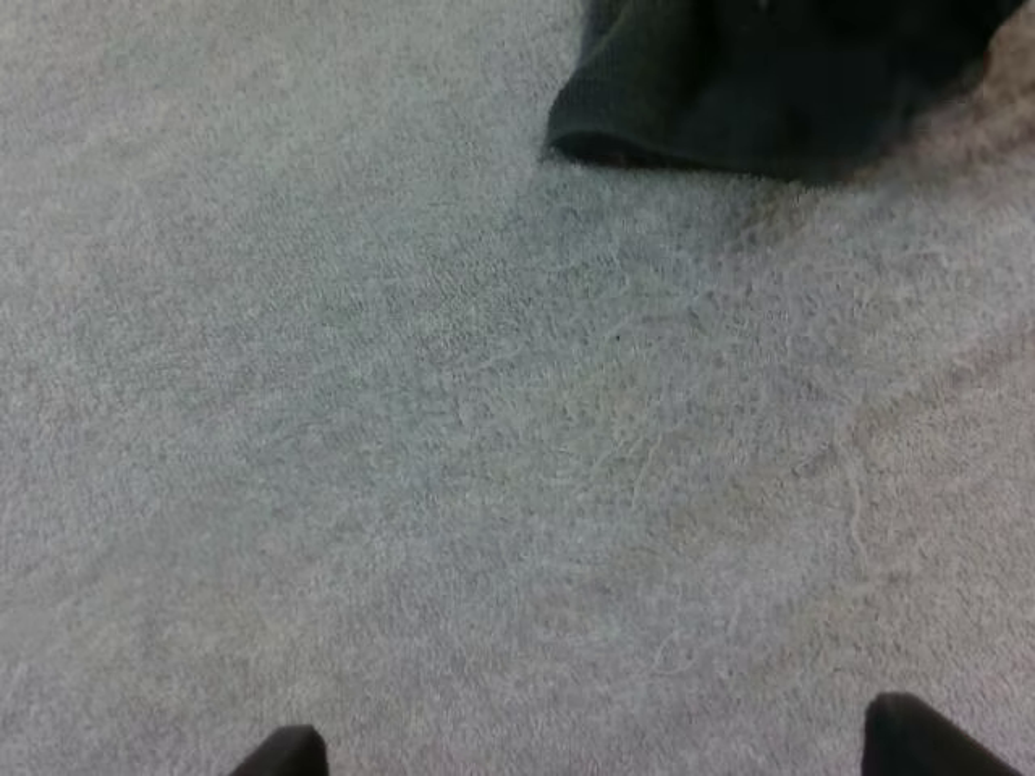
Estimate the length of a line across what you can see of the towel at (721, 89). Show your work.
True span ≈ 16.7 cm
Edge pixels: (561, 89), (969, 89)
Span in pixels = 969 - 561 = 408 px
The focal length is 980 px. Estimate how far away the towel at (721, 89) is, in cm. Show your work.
Depth = focal length · true span / span in pixels = 980 · 16.7 / 408 = 40.1 cm
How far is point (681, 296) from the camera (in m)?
0.367
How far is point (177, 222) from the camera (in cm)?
36.8
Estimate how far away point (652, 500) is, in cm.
34.0
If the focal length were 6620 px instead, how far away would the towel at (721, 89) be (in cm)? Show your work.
Depth = focal length · true span / span in pixels = 6620 · 16.7 / 408 = 271.0 cm
